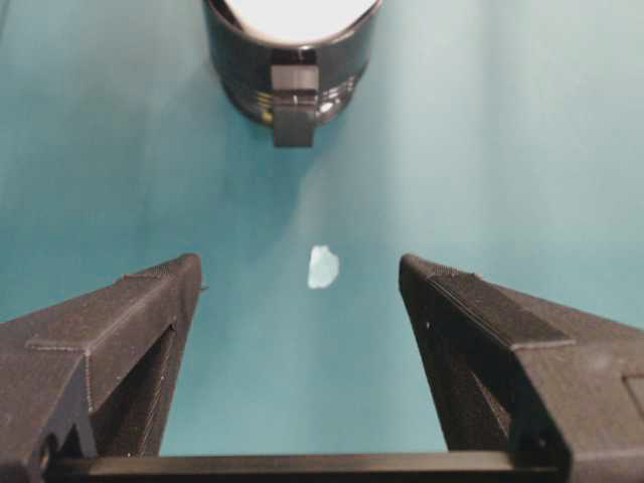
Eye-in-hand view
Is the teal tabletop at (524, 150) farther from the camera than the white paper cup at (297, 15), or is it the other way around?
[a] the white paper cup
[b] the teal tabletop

b

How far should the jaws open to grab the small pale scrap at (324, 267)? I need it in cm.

1.3 cm

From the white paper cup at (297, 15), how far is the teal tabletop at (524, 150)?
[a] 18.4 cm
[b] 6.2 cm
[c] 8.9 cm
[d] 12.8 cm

d

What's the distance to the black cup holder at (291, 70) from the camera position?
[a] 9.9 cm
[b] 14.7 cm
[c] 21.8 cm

c

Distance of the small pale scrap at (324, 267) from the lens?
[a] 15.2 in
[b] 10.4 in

b

